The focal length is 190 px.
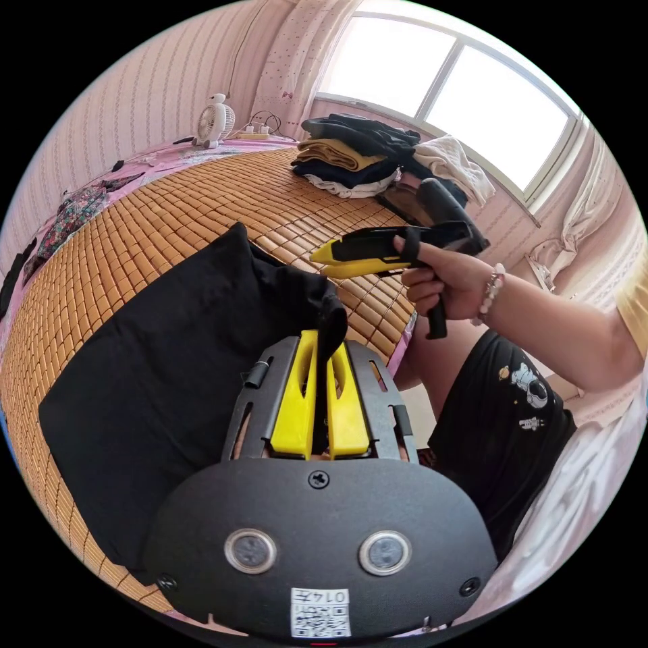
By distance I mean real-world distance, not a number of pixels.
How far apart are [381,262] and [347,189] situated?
400 millimetres

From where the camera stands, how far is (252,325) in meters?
0.210

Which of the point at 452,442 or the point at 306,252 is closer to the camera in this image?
the point at 452,442

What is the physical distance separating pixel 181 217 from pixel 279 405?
0.450m

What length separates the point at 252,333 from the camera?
0.675ft

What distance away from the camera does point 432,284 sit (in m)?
0.190

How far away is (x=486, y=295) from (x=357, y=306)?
174 millimetres

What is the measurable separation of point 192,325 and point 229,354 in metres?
0.060

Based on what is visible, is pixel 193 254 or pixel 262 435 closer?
pixel 262 435

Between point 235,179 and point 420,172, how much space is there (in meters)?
0.566

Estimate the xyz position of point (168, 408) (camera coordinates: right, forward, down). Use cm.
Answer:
(-16.3, 14.1, 8.1)

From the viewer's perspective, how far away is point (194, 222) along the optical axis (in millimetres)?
289

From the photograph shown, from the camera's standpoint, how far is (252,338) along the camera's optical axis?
7.98 inches

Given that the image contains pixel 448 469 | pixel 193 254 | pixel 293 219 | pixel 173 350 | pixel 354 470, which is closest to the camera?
pixel 354 470

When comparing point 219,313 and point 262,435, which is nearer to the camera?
point 262,435

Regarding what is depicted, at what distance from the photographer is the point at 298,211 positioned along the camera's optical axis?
1.218 ft

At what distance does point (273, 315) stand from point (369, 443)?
189 millimetres

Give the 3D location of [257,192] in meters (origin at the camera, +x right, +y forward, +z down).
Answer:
(-0.181, 0.388, -0.348)

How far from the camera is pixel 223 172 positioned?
16.62 inches

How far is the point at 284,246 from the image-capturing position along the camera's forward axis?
11.85 inches

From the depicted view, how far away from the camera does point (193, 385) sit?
0.529ft

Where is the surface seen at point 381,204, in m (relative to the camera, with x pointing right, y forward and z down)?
(0.167, 0.513, -0.393)

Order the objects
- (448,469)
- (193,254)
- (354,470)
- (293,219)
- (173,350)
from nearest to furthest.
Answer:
1. (354,470)
2. (173,350)
3. (448,469)
4. (193,254)
5. (293,219)
